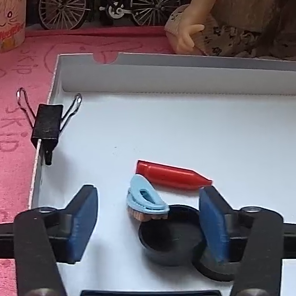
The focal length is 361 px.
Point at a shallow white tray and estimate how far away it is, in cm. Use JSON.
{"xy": [201, 80], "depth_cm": 30.2}
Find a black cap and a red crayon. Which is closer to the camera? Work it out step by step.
Black cap: at (170, 239), depth ≈ 16.8 cm
Red crayon: at (172, 175), depth ≈ 20.8 cm
Comparison: 16.8 < 20.8
Answer: black cap
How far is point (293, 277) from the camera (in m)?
0.164
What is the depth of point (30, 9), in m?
0.402
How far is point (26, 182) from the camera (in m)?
0.208
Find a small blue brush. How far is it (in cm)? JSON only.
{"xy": [146, 199], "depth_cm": 18.2}
